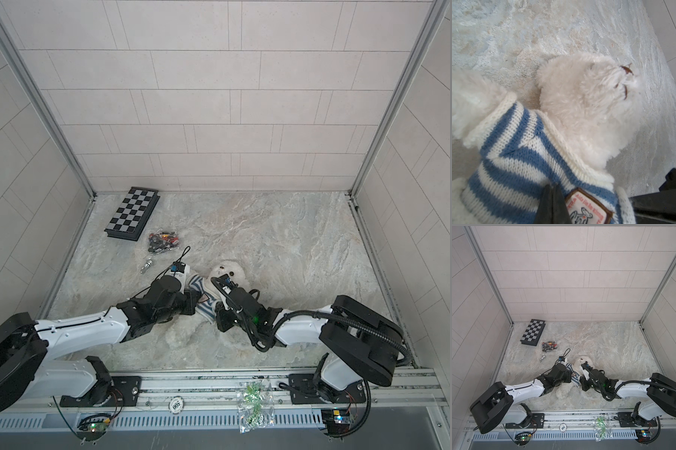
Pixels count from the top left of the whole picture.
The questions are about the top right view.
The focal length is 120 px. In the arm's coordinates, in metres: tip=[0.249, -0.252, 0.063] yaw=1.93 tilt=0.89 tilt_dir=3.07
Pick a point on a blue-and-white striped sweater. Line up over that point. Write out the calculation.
Blue-and-white striped sweater: at (518, 161)
Where the gripper would land: (526, 182)
Offset right in the image ~ -0.028 m
Offset up in the image ~ 0.020 m
Image right, in the arm's axes = (cos(yaw), sin(yaw)) = (cos(1.93), sin(1.93)) = (-0.352, 0.936)
Image up, in the arm's axes = (-sin(yaw), cos(yaw)) = (-0.936, -0.352)
Move = offset right * image right + offset up * image up = -0.028 * (-0.352, 0.936) + 0.020 * (-0.936, -0.352) = (-0.009, -0.033) m
Goal = tip + move = (0.249, -0.252) + (-0.009, -0.033) = (0.240, -0.285) m
Length of the move = sqrt((-0.009)**2 + (-0.033)**2) = 0.034 m
Already lined up (within 0.02 m)? 0.034 >= 0.02, so no
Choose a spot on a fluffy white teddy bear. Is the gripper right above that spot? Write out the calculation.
Fluffy white teddy bear: at (588, 101)
Where the gripper would land: (526, 182)
Offset right in the image ~ 0.025 m
Offset up in the image ~ 0.066 m
Image right, in the arm's axes = (cos(yaw), sin(yaw)) = (cos(1.93), sin(1.93)) = (-0.352, 0.936)
Image up, in the arm's axes = (-sin(yaw), cos(yaw)) = (-0.936, -0.352)
Move = offset right * image right + offset up * image up = 0.025 * (-0.352, 0.936) + 0.066 * (-0.936, -0.352) = (-0.071, 0.000) m
Goal = tip + move = (0.249, -0.252) + (-0.071, 0.000) = (0.178, -0.252) m
Length of the move = sqrt((-0.071)**2 + 0.000**2) = 0.071 m
Lined up (within 0.02 m)? 0.071 >= 0.02, so no
